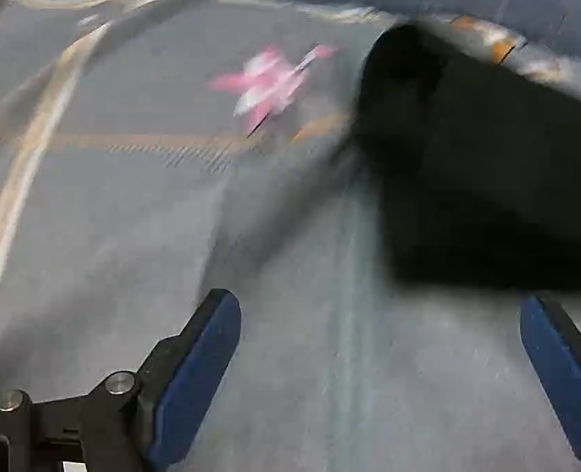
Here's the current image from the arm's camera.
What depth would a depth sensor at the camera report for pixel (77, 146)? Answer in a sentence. The depth is 0.237m.
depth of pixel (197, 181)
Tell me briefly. Roughly 0.227m from the viewpoint.
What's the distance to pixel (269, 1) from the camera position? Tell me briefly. Close to 0.358m.
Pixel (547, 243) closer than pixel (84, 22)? yes
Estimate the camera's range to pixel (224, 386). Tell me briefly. Estimated at 0.180m.
